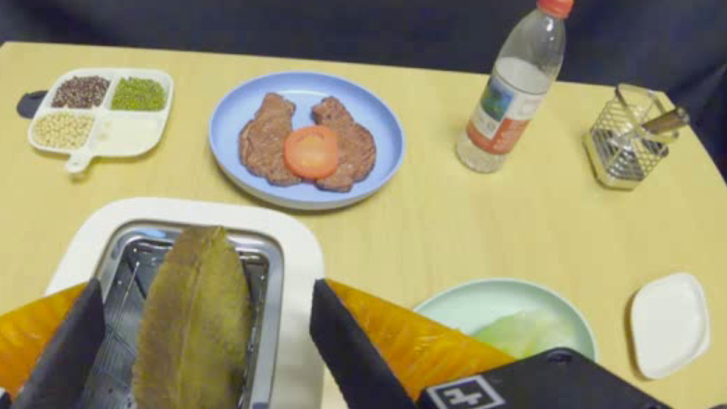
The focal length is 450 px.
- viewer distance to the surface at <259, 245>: 20.6 centimeters.
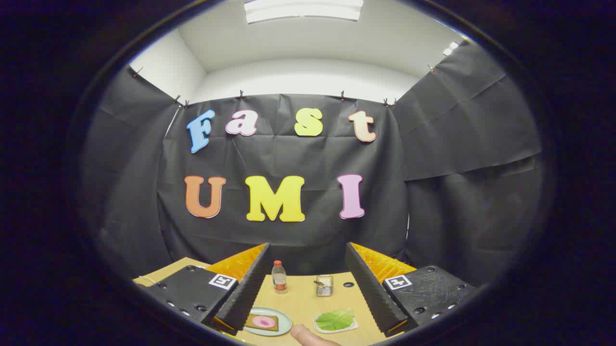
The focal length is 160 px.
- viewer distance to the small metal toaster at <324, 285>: 50.8 centimeters.
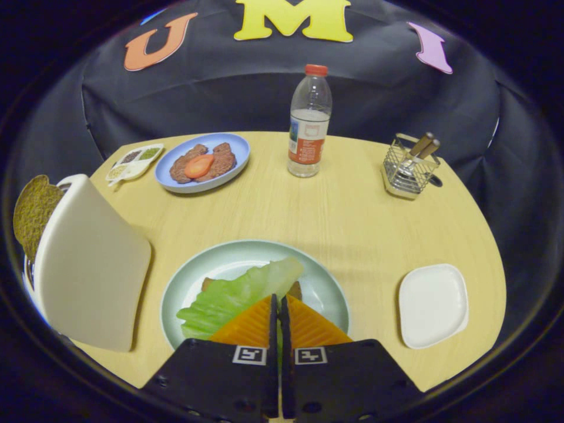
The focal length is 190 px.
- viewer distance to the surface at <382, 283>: 21.5 centimeters.
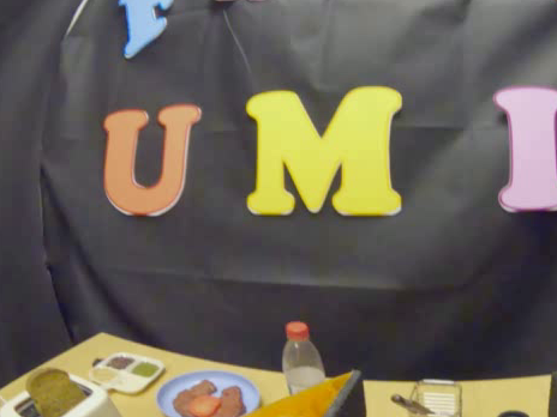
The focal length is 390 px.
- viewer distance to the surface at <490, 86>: 70.2 centimeters.
